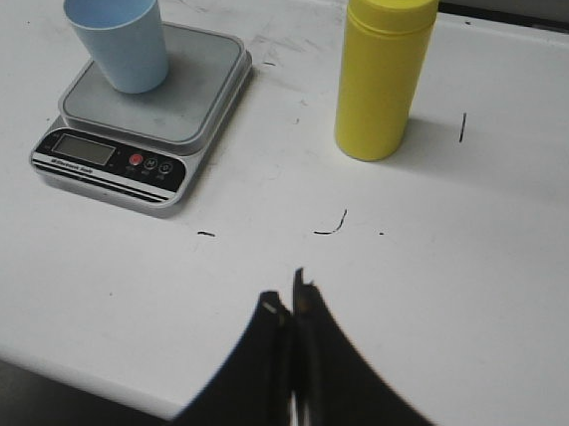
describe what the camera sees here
A white table with a digital scale holding a light blue cup, a yellow cylindrical container, a few dark marks on the surface, and dark gripper fingers at the bottom.
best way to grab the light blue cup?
Grip gently by the sides and keep it upright.
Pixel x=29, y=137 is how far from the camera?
I'd say 477 millimetres.
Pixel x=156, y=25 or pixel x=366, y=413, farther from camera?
Pixel x=156, y=25 is the farther one.
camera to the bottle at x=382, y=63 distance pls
That's 348 millimetres.
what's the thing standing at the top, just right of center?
It's a yellow cylindrical container, like a bottle or canister.
